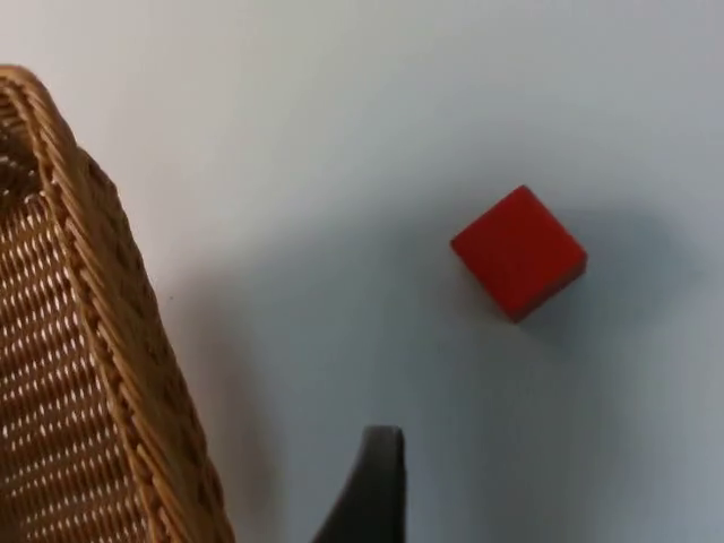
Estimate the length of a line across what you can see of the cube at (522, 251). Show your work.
True size ~ 4.8 cm
Edges: (481, 284), (559, 223)
Size in the image = sqrt((559 - 481)**2 + (284 - 223)**2) = 99 px
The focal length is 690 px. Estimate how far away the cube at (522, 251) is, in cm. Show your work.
Depth = focal length * true size / size in the image = 690 * 4.8 / 99 = 33.5 cm
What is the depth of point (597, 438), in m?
0.364
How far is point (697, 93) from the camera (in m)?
0.379
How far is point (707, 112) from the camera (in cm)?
37.5
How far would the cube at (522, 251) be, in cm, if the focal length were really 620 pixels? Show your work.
Depth = focal length * true size / size in the image = 620 * 4.8 / 99 = 30.1 cm
